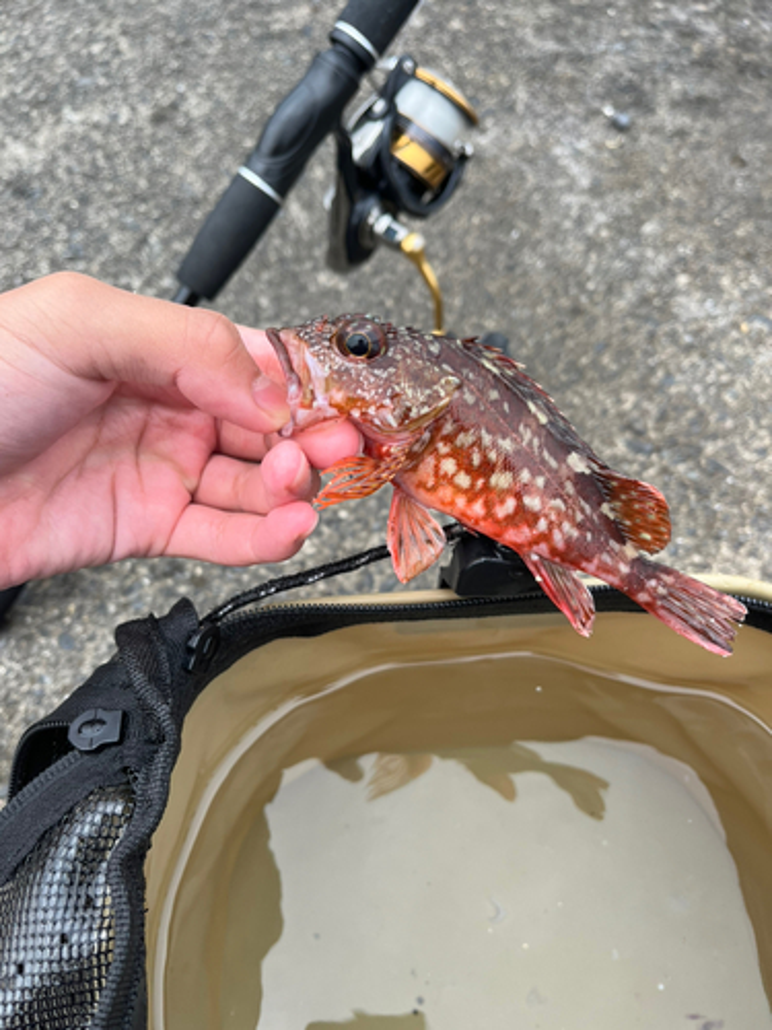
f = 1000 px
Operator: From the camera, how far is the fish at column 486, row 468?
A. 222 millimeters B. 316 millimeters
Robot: B. 316 millimeters
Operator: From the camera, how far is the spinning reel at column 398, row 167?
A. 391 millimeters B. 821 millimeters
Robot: A. 391 millimeters
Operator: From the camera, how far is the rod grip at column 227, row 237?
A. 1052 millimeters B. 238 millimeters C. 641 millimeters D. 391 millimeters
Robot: D. 391 millimeters
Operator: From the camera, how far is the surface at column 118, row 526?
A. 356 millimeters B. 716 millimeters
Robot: A. 356 millimeters
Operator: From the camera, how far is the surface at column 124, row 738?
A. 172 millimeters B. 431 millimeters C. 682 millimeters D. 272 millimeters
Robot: D. 272 millimeters
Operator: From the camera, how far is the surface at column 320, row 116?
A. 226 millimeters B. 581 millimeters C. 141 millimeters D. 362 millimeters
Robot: D. 362 millimeters
